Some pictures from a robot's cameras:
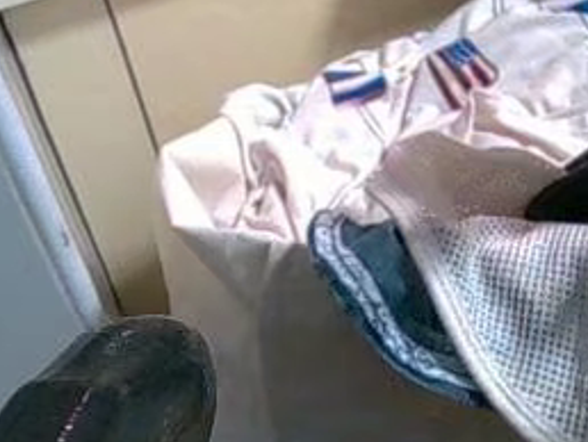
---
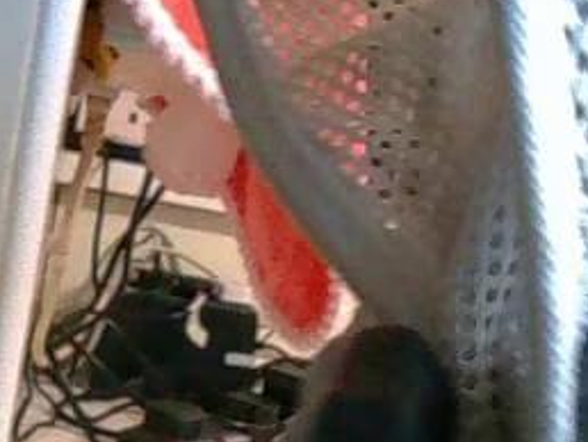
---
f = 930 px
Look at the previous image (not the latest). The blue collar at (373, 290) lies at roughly 28.7 centimetres from the camera.
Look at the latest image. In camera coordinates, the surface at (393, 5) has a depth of 10.4 centimetres.
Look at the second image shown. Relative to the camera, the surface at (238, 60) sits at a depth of 11.3 centimetres.
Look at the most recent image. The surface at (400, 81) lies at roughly 10.2 centimetres from the camera.
